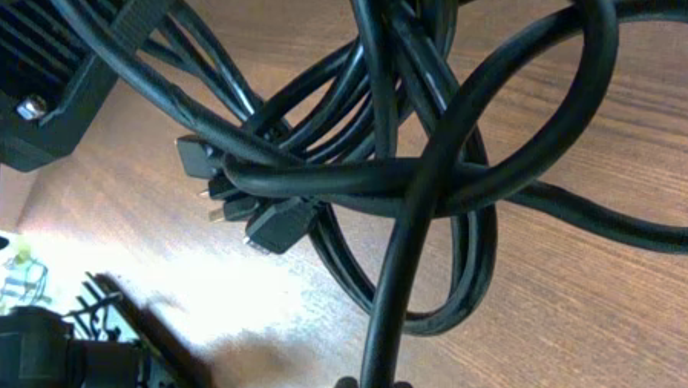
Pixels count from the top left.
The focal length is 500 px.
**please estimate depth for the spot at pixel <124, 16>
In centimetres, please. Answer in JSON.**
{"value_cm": 14.3}

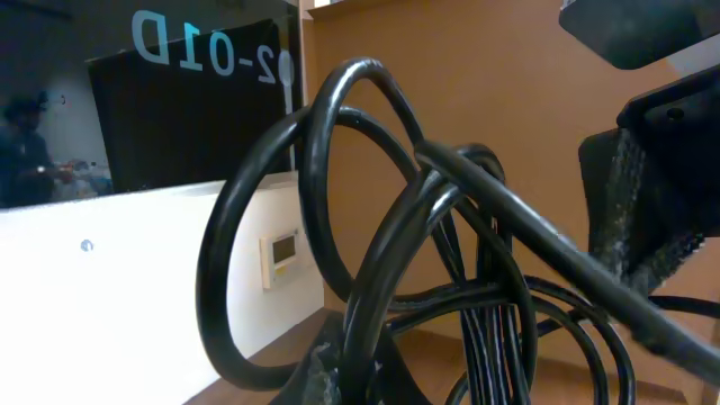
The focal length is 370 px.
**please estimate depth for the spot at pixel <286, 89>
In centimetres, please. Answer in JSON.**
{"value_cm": 94.5}

